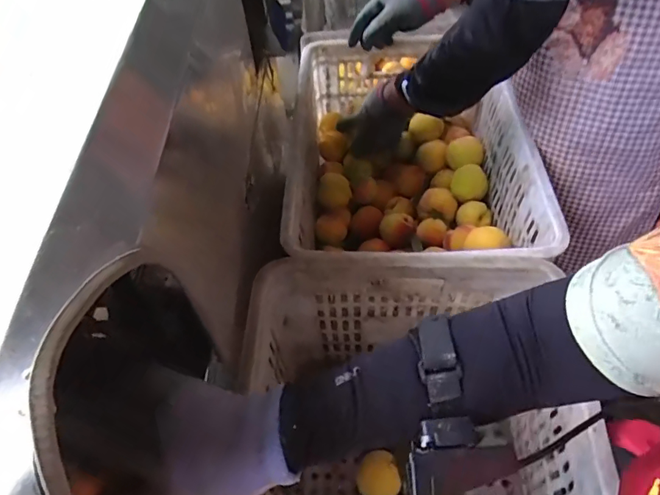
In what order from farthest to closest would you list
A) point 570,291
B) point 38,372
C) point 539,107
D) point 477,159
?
point 477,159 > point 539,107 > point 570,291 > point 38,372

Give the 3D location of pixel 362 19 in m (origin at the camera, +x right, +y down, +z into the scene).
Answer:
(0.056, -0.386, 0.793)

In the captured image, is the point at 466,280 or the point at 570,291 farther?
the point at 466,280

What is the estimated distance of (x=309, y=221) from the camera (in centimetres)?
72.2

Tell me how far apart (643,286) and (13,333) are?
0.994 feet

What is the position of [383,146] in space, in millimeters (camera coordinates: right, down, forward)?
(105, -197, 914)

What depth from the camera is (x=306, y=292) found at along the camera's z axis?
60.8 cm

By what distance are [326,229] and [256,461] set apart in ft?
1.941

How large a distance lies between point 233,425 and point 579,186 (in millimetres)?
638

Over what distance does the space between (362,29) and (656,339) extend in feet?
2.352

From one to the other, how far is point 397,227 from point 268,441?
614 millimetres

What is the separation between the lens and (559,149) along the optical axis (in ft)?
2.292

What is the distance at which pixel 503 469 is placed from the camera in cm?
29.3

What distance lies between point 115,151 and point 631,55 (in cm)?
72.7

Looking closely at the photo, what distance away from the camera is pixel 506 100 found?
75.3cm

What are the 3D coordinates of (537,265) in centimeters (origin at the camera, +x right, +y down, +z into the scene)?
(24.2, 2.1, 54.4)

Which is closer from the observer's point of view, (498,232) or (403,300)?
(403,300)

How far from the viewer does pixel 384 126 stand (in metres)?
0.858

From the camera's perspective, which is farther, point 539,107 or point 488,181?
point 488,181

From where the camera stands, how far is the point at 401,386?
309 millimetres

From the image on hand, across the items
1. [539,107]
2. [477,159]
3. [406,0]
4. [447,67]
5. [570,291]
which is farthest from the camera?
[477,159]

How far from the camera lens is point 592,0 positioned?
57.1 centimetres

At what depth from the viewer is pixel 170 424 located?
28.2 cm
